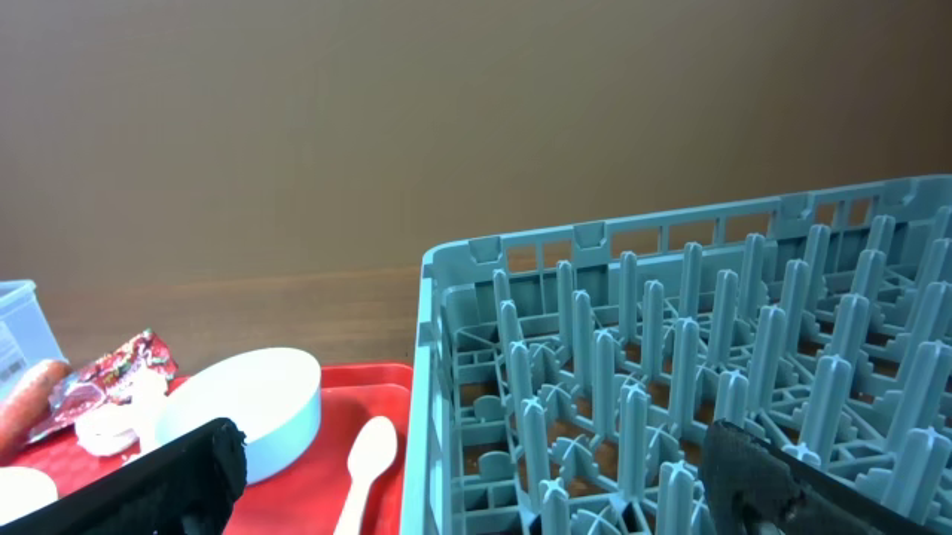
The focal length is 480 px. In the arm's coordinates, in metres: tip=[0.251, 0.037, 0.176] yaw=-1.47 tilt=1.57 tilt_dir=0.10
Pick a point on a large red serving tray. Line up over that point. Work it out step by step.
Large red serving tray: at (292, 504)
Going straight down, the gripper lands: below the image
Error right in the image ≈ -0.146 m
Error up in the image ≈ 0.151 m
Image right, in the arm's axes = (cos(yaw), sin(yaw)) = (cos(-1.47), sin(-1.47)) = (0.101, -0.995)
Image up, in the arm's axes = (-sin(yaw), cos(yaw)) = (0.995, 0.101)
Move = error right × image right + error up × image up = -0.146 × (0.101, -0.995) + 0.151 × (0.995, 0.101) = (0.135, 0.161) m
Goal = tip + move = (0.251, 0.037) + (0.135, 0.161) = (0.386, 0.198) m
Distance to move = √(0.135² + 0.161²) = 0.210 m
Lined up to begin with (within 0.02 m)? 0.210 ≥ 0.02, so no
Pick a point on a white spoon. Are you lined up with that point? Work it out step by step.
White spoon: at (372, 455)
Going straight down, the gripper lands: below the image
Error right in the image ≈ -0.094 m
Error up in the image ≈ 0.179 m
Image right, in the arm's axes = (cos(yaw), sin(yaw)) = (cos(-1.47), sin(-1.47)) = (0.101, -0.995)
Image up, in the arm's axes = (-sin(yaw), cos(yaw)) = (0.995, 0.101)
Move = error right × image right + error up × image up = -0.094 × (0.101, -0.995) + 0.179 × (0.995, 0.101) = (0.169, 0.112) m
Goal = tip + move = (0.251, 0.037) + (0.169, 0.112) = (0.420, 0.149) m
Distance to move = √(0.169² + 0.112²) = 0.203 m
Lined up (within 0.02 m)? 0.203 ≥ 0.02, so no
